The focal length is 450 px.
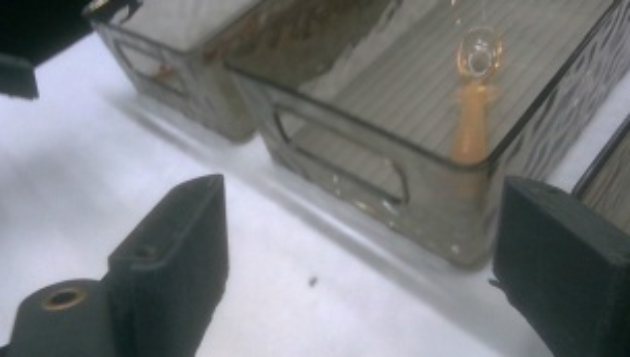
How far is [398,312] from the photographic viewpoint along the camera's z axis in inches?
8.17

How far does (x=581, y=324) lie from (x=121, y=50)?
13.79 inches

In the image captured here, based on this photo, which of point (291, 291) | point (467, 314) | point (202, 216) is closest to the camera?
point (202, 216)

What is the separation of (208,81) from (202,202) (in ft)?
0.676

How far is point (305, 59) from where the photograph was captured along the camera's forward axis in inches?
11.25

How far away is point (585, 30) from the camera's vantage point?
0.976 ft

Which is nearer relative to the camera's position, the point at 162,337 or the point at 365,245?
the point at 162,337

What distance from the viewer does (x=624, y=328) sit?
0.065 metres

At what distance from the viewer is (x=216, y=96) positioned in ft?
0.922

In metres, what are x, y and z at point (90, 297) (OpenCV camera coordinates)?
(-0.031, 0.016, 0.062)

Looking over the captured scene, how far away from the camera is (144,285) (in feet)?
0.206

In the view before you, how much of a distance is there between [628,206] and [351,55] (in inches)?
7.61

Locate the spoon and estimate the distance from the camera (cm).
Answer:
[473,102], 26.7 cm

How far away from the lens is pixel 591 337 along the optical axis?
0.068m

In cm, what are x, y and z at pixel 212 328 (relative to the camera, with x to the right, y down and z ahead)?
(-5.1, 7.5, 22.6)

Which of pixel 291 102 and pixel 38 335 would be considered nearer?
pixel 38 335

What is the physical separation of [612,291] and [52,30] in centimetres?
66.1

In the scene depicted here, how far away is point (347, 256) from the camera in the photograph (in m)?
0.234
